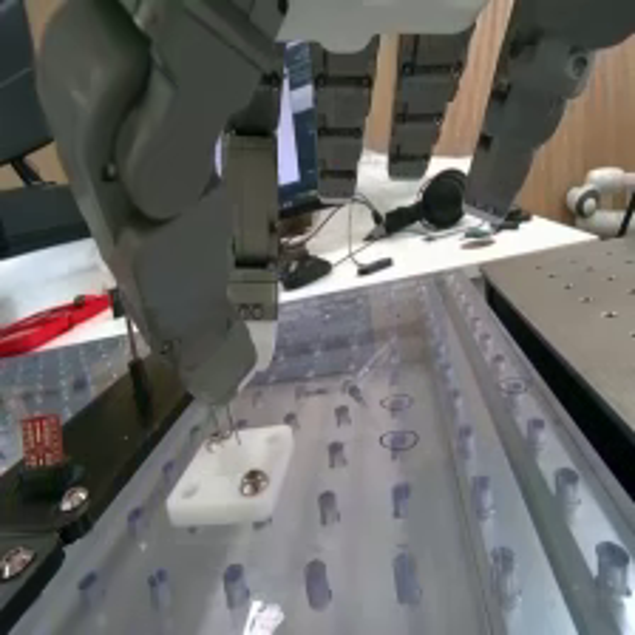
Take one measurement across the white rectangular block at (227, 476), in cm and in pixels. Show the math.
Actual span ≈ 4.1 cm
Edge pixels: (180, 479), (285, 473)
Span in pixels = √((285 − 180)² + (479 − 473)²) = 105 px
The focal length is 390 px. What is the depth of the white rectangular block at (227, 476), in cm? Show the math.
Distance = focal length × actual span / span in pixels = 390 × 4.1 / 105 = 15.2 cm
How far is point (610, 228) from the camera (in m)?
2.102
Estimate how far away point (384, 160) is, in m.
0.996
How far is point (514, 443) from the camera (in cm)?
13.9
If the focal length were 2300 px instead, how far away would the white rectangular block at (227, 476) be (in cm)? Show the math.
Distance = focal length × actual span / span in pixels = 2300 × 4.1 / 105 = 89.8 cm
